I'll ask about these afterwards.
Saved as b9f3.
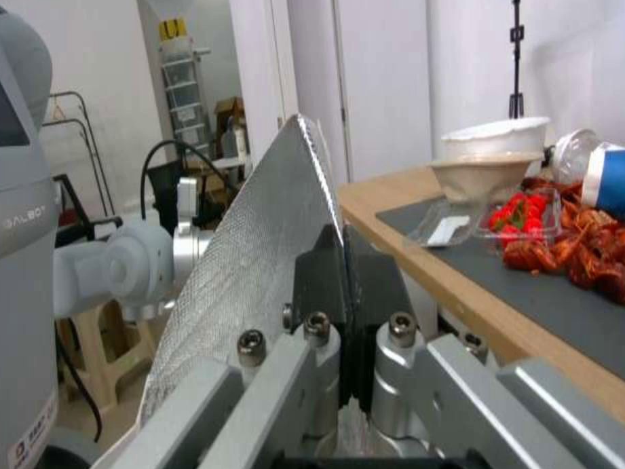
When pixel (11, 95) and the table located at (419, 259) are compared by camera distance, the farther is the table located at (419, 259).
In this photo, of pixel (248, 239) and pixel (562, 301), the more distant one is pixel (562, 301).
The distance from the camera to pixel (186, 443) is 6.4cm.
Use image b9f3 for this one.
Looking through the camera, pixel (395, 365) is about 8.5cm away.
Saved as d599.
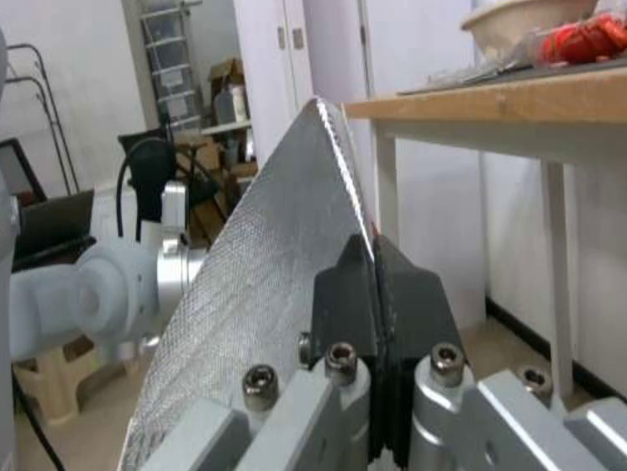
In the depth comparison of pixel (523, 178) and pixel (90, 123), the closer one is pixel (523, 178).
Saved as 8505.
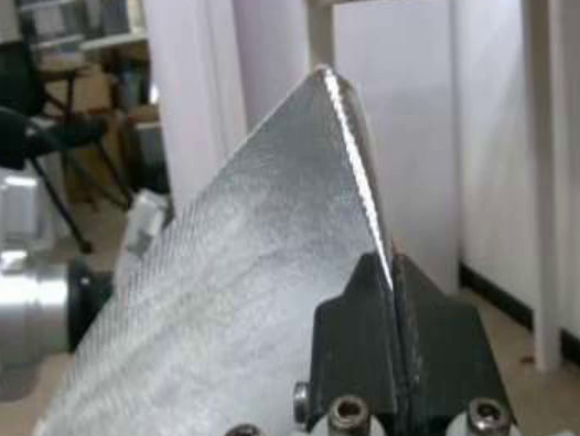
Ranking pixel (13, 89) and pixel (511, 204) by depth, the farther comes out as pixel (13, 89).
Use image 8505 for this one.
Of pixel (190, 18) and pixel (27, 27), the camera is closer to pixel (190, 18).
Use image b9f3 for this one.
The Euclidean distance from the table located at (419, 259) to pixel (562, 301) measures 17.5cm.
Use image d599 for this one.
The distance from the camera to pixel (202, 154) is 304.6cm.
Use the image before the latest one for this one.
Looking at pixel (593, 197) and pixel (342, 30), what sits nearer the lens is pixel (593, 197).
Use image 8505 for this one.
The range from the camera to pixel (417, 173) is 150.9cm.
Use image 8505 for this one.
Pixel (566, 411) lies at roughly 103.3cm from the camera.
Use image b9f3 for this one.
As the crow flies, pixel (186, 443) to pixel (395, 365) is 5.1cm.
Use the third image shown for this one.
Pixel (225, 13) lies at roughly 116.0cm from the camera.
